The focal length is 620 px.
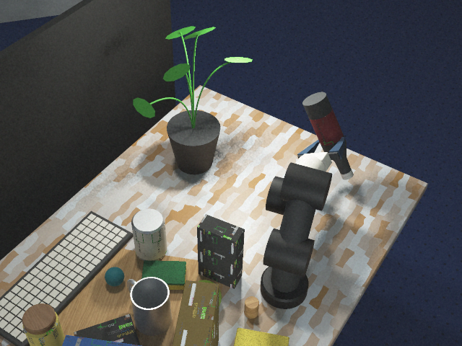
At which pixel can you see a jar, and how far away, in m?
(42, 326), 1.156 m

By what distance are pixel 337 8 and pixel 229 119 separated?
209.0 cm

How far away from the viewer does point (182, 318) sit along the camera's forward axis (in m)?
1.10

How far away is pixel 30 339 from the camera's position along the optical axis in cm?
117.1

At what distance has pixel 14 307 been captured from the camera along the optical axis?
4.382ft

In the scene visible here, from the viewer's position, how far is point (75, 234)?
147.3 centimetres

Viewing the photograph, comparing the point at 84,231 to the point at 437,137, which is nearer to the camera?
the point at 84,231

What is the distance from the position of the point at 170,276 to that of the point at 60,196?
50.1 cm

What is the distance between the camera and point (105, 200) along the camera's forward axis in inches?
61.93

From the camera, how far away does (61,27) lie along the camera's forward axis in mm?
1450

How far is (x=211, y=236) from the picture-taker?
1.30 metres

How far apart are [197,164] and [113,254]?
323 mm

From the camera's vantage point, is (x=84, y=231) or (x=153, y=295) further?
(x=84, y=231)

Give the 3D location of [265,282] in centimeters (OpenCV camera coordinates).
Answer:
(7.5, 24.0, 136.8)

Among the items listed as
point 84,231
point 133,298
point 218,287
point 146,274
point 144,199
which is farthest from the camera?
point 144,199

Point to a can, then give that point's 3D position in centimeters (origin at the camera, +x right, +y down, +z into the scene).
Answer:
[149,234], at (-17.7, 13.5, 136.4)

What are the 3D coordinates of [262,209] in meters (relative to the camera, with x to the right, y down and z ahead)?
(0.079, 0.091, 1.562)

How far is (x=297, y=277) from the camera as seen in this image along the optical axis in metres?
1.33

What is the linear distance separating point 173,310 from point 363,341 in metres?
1.01
